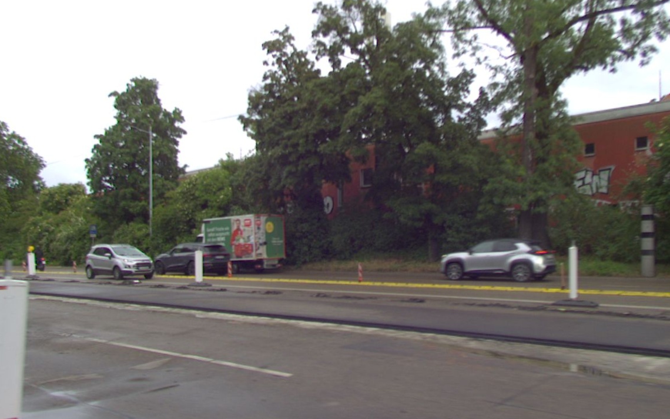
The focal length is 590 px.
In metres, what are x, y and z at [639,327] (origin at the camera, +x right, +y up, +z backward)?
(4.95, -1.86, -9.52)

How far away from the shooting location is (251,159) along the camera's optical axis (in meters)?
38.6

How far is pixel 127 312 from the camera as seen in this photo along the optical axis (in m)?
15.5

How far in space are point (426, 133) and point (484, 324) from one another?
54.6 feet

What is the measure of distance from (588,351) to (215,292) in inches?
567

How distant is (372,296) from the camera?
16.8 metres

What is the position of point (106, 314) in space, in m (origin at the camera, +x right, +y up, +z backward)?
(-5.82, -2.60, -14.74)

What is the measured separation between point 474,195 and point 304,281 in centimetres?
893

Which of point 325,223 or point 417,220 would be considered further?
point 325,223

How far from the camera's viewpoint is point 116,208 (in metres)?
44.6

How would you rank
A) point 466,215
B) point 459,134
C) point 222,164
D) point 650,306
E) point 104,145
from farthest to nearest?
point 104,145
point 222,164
point 466,215
point 459,134
point 650,306

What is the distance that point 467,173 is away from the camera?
2549 centimetres

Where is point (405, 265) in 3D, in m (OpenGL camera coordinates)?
(3.47, -2.66, -28.72)

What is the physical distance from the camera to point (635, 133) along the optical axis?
95.0ft

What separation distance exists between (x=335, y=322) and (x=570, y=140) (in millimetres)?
16875

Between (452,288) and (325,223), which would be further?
(325,223)

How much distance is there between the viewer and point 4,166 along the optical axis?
242 ft

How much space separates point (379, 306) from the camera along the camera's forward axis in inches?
540

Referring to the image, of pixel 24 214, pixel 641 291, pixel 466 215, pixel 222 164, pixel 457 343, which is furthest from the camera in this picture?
pixel 24 214

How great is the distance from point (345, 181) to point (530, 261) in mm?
12956

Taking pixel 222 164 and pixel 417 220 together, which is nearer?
pixel 417 220

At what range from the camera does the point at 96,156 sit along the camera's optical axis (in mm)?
47321

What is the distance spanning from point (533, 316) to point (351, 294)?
7697mm
